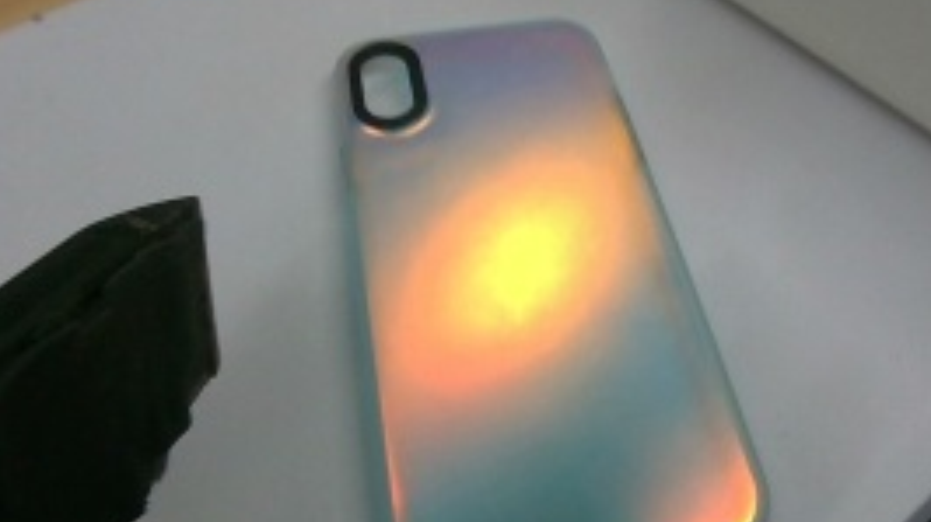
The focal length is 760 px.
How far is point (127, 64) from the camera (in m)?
0.211
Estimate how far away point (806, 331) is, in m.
0.178
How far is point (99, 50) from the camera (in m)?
0.214
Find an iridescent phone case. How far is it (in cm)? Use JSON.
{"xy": [568, 467], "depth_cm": 15.3}
